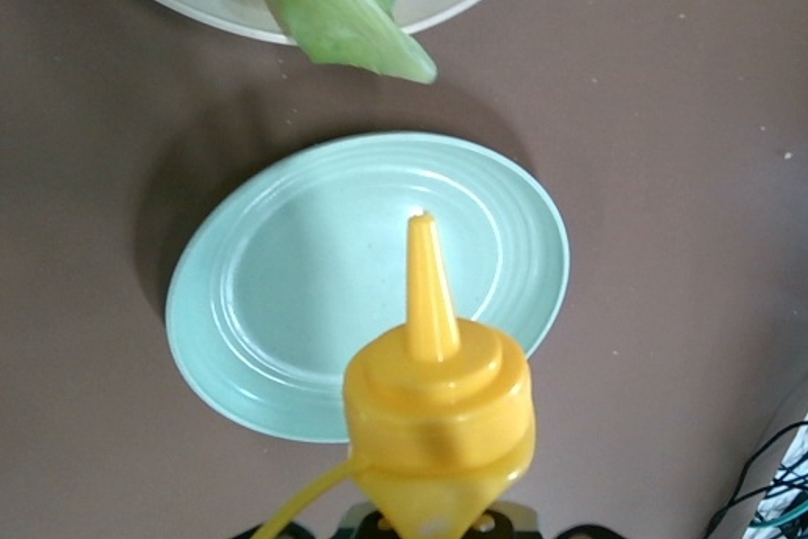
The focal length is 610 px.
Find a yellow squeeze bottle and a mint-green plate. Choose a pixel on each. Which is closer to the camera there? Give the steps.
Yellow squeeze bottle: at (439, 412), depth ≈ 10.5 cm
Mint-green plate: at (290, 278), depth ≈ 29.5 cm
Compare the depths: 10.5 < 29.5
Answer: yellow squeeze bottle
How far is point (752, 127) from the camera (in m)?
0.35
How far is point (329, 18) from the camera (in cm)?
18.8
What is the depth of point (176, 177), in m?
0.25
